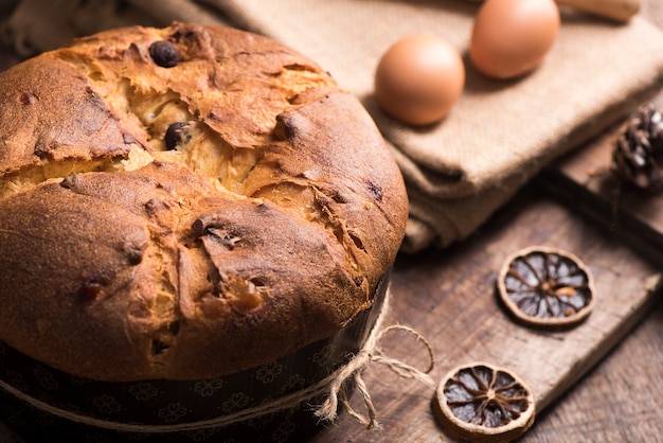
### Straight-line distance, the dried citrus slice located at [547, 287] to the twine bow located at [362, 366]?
131 mm

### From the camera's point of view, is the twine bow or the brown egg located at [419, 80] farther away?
The brown egg

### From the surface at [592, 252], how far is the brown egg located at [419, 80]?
132 mm

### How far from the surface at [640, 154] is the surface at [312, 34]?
195 mm

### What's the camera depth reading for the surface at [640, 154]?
685 mm

